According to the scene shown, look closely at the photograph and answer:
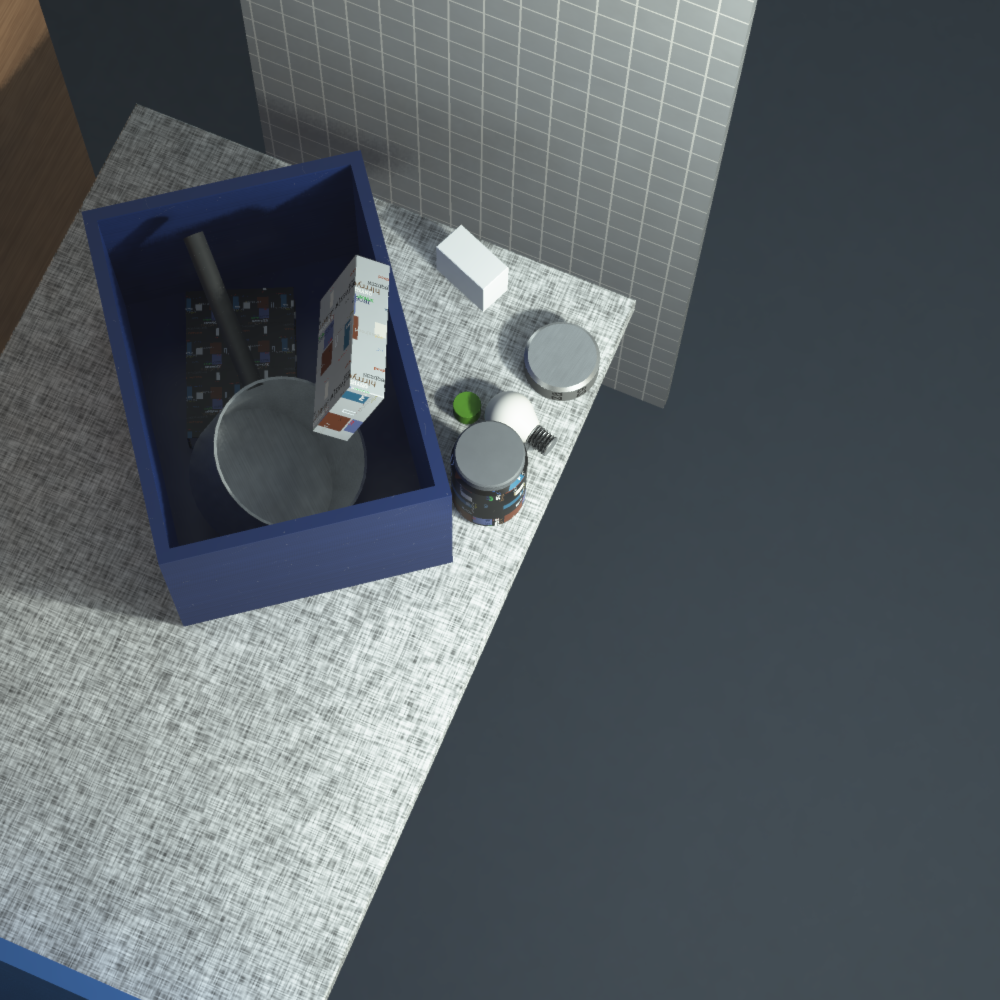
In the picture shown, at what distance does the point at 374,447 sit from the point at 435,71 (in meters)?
0.604

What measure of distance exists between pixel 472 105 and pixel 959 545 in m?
1.102

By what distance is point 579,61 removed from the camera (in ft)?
9.089

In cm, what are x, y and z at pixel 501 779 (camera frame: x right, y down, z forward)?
(0.2, 41.2, 343.0)

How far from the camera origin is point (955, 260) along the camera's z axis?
372.1 cm

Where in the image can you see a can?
(561,361)

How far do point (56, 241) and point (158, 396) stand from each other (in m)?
0.464

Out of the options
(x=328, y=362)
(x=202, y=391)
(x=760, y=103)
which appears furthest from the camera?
(x=760, y=103)

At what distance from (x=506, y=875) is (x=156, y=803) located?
103.0cm

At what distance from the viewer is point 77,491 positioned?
8.411 ft

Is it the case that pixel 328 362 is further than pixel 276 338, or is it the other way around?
pixel 276 338

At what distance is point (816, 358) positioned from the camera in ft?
12.011

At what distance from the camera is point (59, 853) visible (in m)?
2.431

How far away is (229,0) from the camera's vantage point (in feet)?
12.659

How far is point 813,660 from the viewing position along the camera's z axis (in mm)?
3498

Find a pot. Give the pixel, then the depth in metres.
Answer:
(265,438), 2.530 metres

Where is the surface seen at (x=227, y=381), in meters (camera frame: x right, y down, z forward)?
(-0.301, -0.131, 2.571)

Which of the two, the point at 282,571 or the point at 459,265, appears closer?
the point at 282,571

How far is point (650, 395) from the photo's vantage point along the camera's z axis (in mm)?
3602
